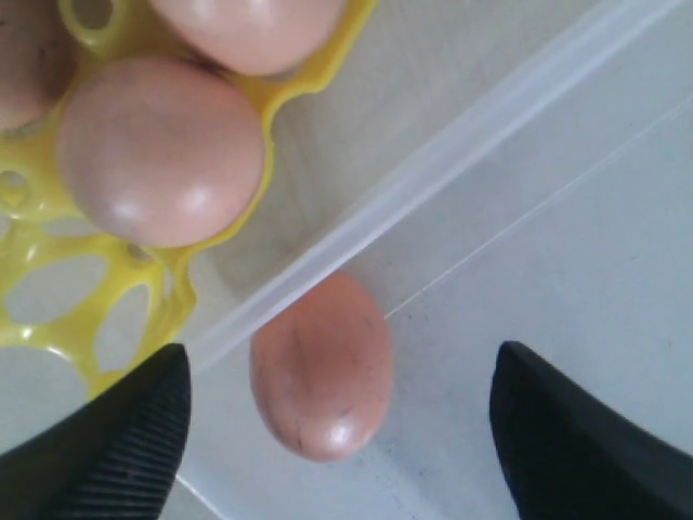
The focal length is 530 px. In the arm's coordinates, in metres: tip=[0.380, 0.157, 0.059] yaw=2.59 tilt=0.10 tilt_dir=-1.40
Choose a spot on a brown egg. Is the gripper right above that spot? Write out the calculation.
Brown egg: pixel (321, 358)
Where the gripper would land: (346, 338)
Gap right in the picture ≈ -0.005 m
Gap up in the picture ≈ -0.005 m
Picture right, in the arm's axes = (cos(yaw), sin(yaw)) = (cos(2.59), sin(2.59)) = (-0.852, 0.524)
Picture up, in the arm's axes = (-sin(yaw), cos(yaw)) = (-0.524, -0.852)
Move = gap right × picture right + gap up × picture up = -0.005 × (-0.852, 0.524) + (-0.005) × (-0.524, -0.852) = (0.007, 0.002) m
Target = tip + move = (0.380, 0.157) + (0.007, 0.002) = (0.387, 0.159) m
Distance to move = √(0.007² + 0.002²) = 0.007 m
Lined up (within 0.02 m)? 0.007 < 0.02, so yes
